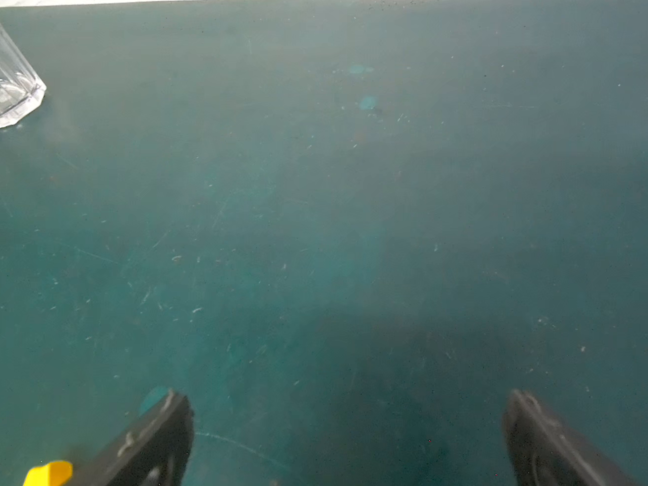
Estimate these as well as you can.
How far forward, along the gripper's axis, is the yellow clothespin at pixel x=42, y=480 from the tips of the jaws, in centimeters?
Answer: roughly 1.1 centimeters
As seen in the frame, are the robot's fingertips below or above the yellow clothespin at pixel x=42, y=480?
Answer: above
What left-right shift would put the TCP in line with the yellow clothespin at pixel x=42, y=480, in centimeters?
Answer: left by 11.7 centimeters
